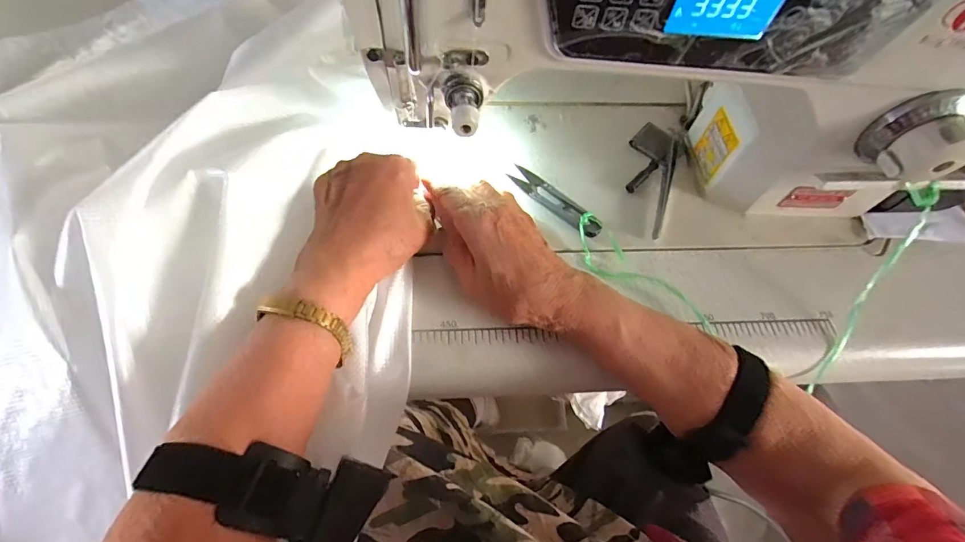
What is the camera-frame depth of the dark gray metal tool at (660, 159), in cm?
40.5
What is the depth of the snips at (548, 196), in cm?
38.5
